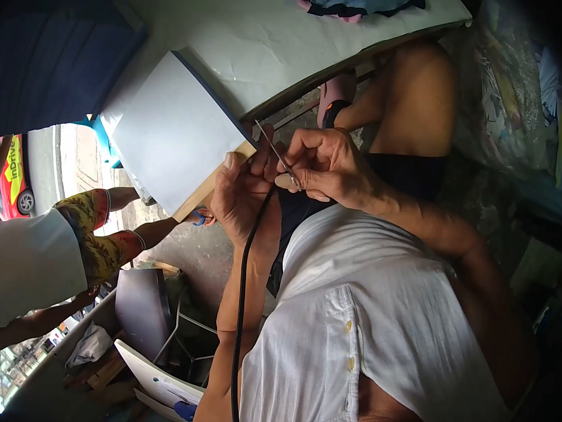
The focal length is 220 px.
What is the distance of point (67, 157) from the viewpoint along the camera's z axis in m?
1.74

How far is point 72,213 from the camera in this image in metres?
0.51

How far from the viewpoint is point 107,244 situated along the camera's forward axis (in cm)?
59.2

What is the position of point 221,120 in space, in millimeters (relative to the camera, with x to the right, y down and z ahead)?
(-59, -92, 199)

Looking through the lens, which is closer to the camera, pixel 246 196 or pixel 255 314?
pixel 246 196

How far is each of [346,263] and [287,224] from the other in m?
0.21

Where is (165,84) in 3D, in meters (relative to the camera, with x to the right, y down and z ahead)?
(-0.135, -0.153, 0.197)

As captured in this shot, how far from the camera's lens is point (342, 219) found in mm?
355

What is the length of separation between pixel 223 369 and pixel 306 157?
1.079 feet

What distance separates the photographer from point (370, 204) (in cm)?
22.3

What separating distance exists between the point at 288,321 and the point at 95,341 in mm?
1649

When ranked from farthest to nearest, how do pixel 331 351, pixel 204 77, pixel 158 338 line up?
pixel 158 338
pixel 204 77
pixel 331 351

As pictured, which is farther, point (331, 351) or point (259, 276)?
point (259, 276)

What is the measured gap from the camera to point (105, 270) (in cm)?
56.1

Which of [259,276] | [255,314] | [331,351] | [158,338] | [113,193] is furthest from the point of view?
[158,338]

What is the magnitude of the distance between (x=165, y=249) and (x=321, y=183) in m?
1.39

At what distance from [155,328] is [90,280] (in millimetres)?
810

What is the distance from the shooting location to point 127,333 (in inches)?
45.49

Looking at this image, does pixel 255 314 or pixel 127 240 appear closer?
pixel 255 314

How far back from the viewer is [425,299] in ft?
0.54

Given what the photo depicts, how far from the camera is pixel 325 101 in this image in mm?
591

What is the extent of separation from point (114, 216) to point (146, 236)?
1662 millimetres

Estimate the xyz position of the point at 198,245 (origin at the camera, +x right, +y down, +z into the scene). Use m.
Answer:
(-0.491, 0.210, 1.213)
